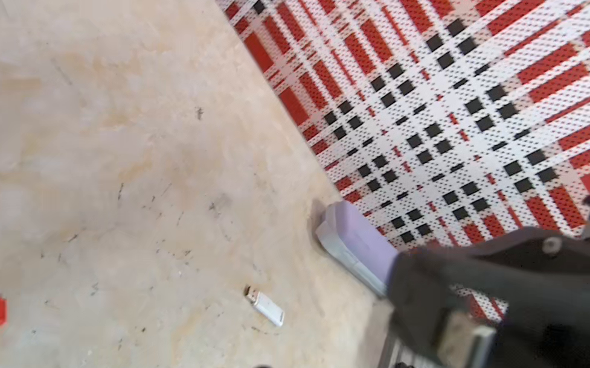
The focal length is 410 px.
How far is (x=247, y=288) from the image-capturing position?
0.443m

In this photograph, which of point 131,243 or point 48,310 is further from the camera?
point 131,243

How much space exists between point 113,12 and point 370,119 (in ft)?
1.444

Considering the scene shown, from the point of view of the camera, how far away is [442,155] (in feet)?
2.299

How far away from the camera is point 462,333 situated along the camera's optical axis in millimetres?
131

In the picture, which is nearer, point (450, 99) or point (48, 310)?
point (48, 310)

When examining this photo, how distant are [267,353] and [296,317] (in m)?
0.068

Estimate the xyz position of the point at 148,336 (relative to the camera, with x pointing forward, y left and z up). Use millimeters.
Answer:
(332, 124, -120)

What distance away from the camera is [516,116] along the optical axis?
64.2 centimetres

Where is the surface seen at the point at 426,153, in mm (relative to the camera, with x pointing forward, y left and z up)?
(709, -217, 48)

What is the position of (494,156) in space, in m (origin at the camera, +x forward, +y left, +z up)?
(0.672, -0.309, 0.040)

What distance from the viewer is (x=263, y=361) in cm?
41.7

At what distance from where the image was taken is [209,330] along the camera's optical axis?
382mm

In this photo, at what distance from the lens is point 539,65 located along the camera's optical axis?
0.610 metres

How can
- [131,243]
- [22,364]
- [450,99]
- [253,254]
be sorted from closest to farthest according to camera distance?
[22,364], [131,243], [253,254], [450,99]

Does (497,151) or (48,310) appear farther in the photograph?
(497,151)

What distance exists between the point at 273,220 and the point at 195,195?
4.92 inches

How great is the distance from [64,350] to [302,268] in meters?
0.311

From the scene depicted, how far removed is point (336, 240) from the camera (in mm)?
567

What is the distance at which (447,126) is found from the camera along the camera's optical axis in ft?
2.237

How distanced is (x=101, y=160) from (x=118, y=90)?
89 mm

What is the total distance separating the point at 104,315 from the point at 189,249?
10.8cm

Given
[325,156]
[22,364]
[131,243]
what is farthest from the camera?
[325,156]
